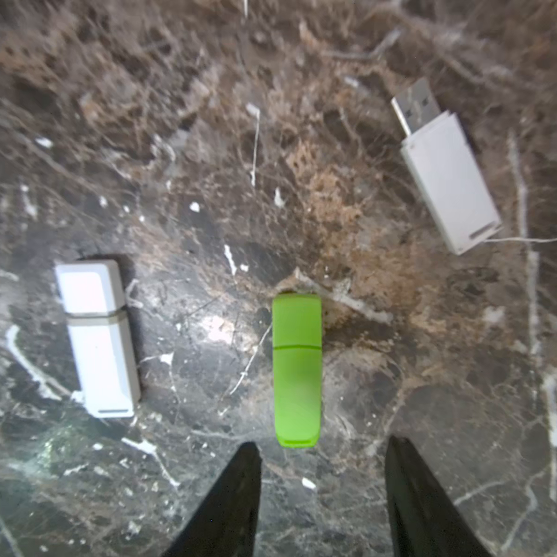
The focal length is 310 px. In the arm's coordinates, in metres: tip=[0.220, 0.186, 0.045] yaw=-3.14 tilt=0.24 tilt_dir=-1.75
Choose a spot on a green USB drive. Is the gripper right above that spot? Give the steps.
Green USB drive: pixel (297, 368)
Going straight down, the gripper lands at: (323, 401)
Error right in the picture ≈ -0.010 m
Error up in the picture ≈ 0.013 m
Picture right, in the arm's axes = (cos(yaw), sin(yaw)) = (cos(-3.14), sin(-3.14)) = (-1.000, -0.002)
Picture up, in the arm's axes = (-sin(yaw), cos(yaw)) = (0.002, -1.000)
Move = error right × picture right + error up × picture up = -0.010 × (-1.000, -0.002) + 0.013 × (0.002, -1.000) = (0.010, -0.013) m
New position = tip + move = (0.220, 0.186) + (0.010, -0.013) = (0.230, 0.173) m
Distance to move = √(0.010² + (-0.013)²) = 0.016 m
Lined up (within 0.02 m)? 0.016 < 0.02, so yes
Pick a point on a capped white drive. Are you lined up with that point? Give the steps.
Capped white drive: pixel (99, 338)
Going straight down, the gripper lands at: (323, 401)
Error right in the picture ≈ -0.081 m
Error up in the picture ≈ 0.025 m
Picture right, in the arm's axes = (cos(yaw), sin(yaw)) = (cos(-3.14), sin(-3.14)) = (-1.000, -0.002)
Picture up, in the arm's axes = (-sin(yaw), cos(yaw)) = (0.002, -1.000)
Move = error right × picture right + error up × picture up = -0.081 × (-1.000, -0.002) + 0.025 × (0.002, -1.000) = (0.081, -0.025) m
New position = tip + move = (0.220, 0.186) + (0.081, -0.025) = (0.301, 0.161) m
Distance to move = √(0.081² + (-0.025)²) = 0.085 m
Lined up (within 0.02 m)? 0.085 ≥ 0.02, so no
